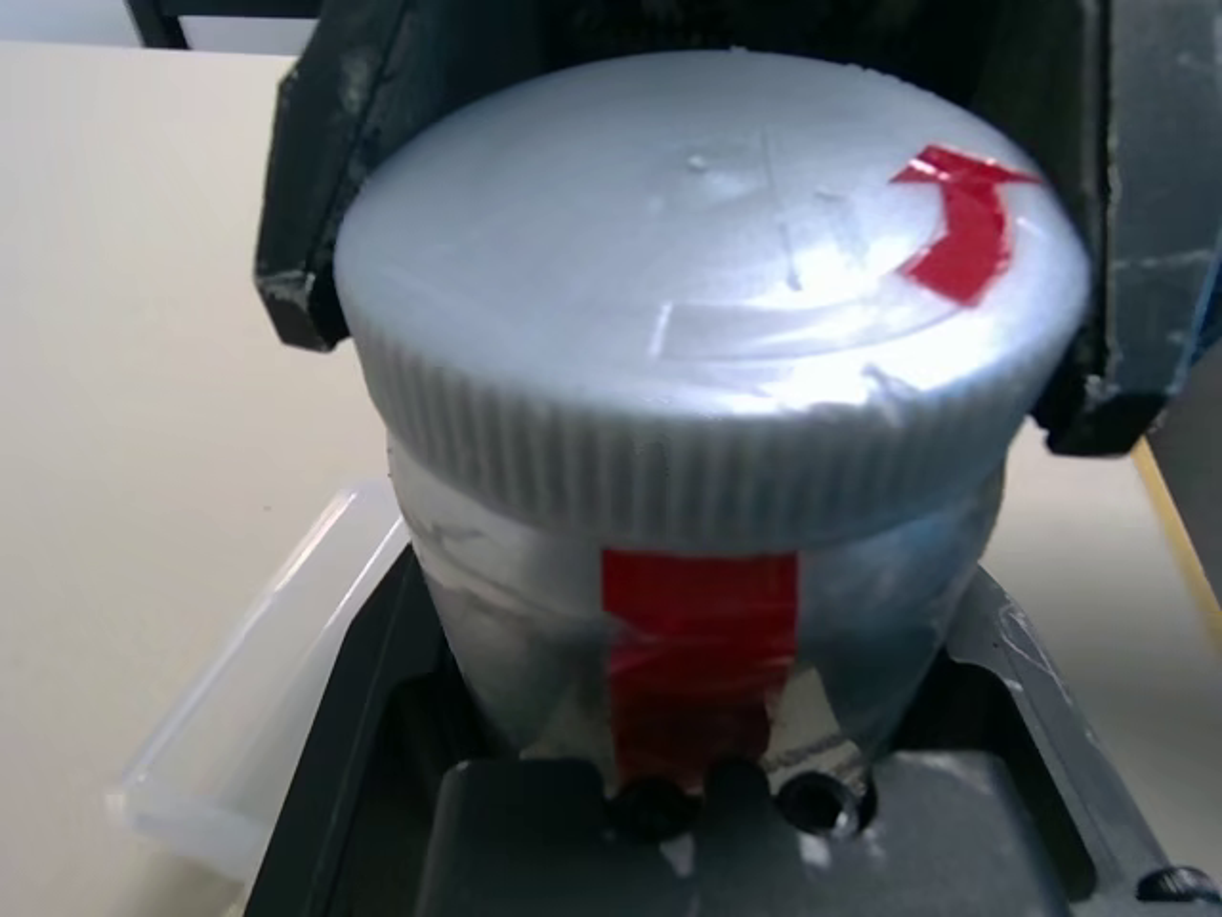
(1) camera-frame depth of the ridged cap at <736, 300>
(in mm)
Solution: Maybe 52 mm.
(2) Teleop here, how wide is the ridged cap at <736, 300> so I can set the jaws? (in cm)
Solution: Around 5.6 cm, I'd say.
